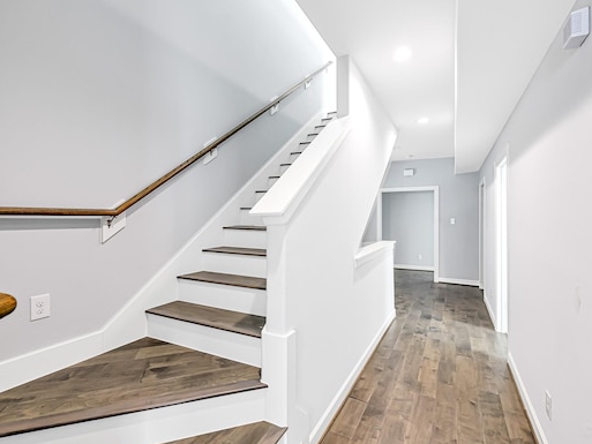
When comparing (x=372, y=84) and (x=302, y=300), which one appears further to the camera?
(x=372, y=84)

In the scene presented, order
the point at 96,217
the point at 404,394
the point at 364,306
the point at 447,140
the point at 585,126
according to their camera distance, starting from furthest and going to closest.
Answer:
1. the point at 447,140
2. the point at 364,306
3. the point at 404,394
4. the point at 96,217
5. the point at 585,126

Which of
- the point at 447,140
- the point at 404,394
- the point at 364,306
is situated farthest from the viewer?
the point at 447,140

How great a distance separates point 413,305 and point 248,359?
3.56 metres

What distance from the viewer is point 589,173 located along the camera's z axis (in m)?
1.13

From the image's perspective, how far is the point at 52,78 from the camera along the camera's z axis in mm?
1519

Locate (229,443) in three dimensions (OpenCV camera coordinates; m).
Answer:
(-0.27, 0.89, 1.27)

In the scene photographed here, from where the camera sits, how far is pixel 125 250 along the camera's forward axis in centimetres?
183

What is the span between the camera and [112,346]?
5.73ft

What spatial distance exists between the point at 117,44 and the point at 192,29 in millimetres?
677

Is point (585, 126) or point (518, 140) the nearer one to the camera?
point (585, 126)

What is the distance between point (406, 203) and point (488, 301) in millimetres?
3774

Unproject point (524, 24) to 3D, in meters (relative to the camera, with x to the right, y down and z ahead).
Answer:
(1.10, -0.95, 1.45)

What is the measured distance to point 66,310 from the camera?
62.3 inches

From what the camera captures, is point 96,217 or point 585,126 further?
point 96,217

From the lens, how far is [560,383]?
139 cm

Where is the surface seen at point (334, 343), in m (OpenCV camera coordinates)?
(0.24, 0.75, 1.93)

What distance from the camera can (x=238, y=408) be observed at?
1.35 m

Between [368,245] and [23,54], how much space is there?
9.23 feet

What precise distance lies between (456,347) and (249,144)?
9.11 feet

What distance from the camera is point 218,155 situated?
2.50m

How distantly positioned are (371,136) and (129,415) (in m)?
2.53

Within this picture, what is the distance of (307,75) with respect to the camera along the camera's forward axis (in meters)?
3.87
